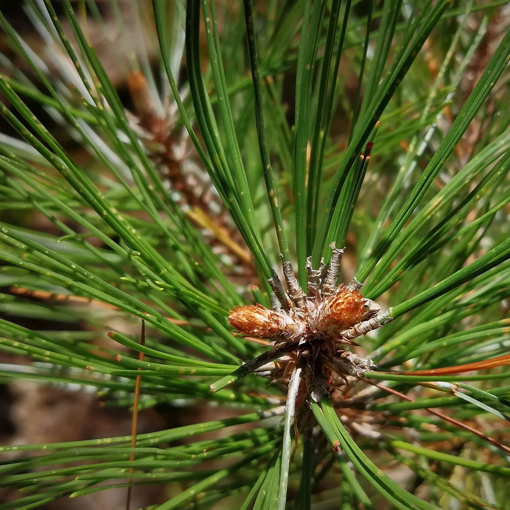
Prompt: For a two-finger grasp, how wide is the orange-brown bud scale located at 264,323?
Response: For the orange-brown bud scale located at 264,323, the width is 5 millimetres.

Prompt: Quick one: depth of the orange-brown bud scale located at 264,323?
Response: Relative to the camera, the orange-brown bud scale located at 264,323 sits at a depth of 111 millimetres.

